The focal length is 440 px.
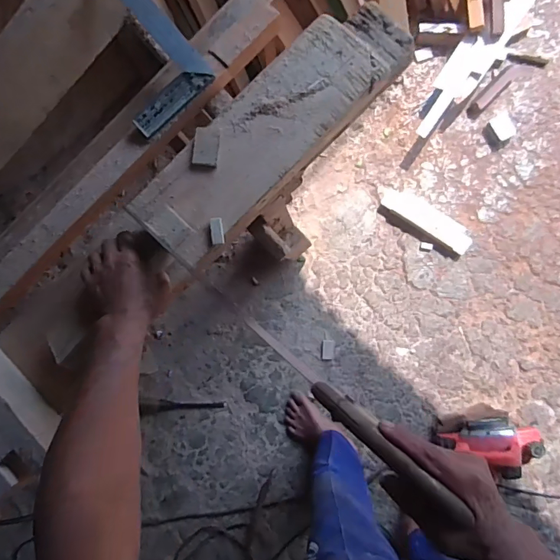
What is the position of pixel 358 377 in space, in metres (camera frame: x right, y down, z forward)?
(0.229, 0.284, 1.273)

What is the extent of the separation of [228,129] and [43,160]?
920mm

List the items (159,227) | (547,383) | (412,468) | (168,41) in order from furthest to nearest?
1. (547,383)
2. (168,41)
3. (159,227)
4. (412,468)

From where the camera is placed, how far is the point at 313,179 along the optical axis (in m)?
1.31

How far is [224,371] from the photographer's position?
4.277 ft

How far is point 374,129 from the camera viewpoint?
1329 mm

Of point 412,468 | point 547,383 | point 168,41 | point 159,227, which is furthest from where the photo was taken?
point 547,383

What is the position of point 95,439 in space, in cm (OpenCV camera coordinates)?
(-16.9, 14.6, 40.0)

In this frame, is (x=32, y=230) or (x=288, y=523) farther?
(x=288, y=523)

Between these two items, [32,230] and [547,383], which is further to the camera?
[547,383]

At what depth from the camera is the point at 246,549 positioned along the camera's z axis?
121.9 cm

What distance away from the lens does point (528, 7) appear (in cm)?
127.5

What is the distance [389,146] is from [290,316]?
600 mm

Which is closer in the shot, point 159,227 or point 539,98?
point 159,227

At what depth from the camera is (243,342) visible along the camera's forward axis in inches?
51.32

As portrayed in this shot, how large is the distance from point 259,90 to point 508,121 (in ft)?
3.23

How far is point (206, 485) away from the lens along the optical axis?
4.130 ft

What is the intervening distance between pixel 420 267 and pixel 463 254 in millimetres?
126

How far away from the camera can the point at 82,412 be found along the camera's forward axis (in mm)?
413

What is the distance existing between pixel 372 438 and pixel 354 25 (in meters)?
0.62

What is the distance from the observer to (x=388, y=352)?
127.6cm

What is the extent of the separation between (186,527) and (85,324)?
93.0 centimetres

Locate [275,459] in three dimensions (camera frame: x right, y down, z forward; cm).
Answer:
(-1.3, 51.8, 125.9)
